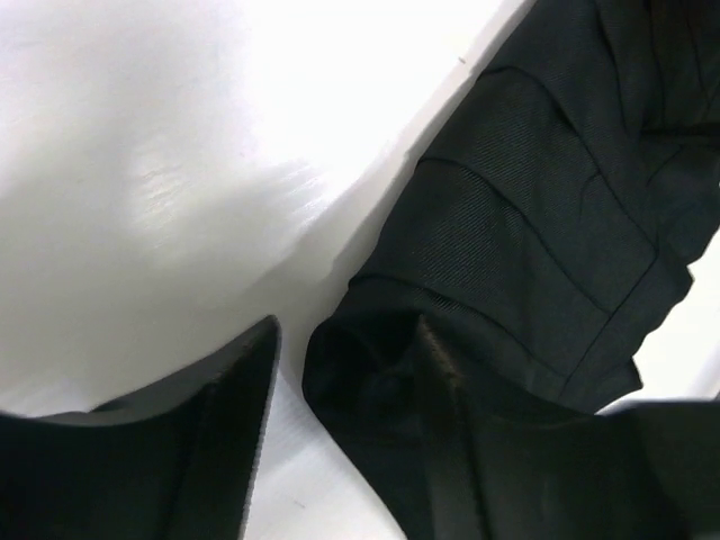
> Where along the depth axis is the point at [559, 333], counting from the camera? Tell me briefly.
Maybe 0.203 m.
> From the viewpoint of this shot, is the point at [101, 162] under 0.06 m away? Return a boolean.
false
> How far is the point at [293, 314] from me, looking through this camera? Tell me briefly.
Roughly 0.155 m from the viewpoint.
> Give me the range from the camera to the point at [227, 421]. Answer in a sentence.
It's roughly 0.091 m from the lens.
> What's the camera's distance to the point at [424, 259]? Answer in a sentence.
I'd say 0.148 m.
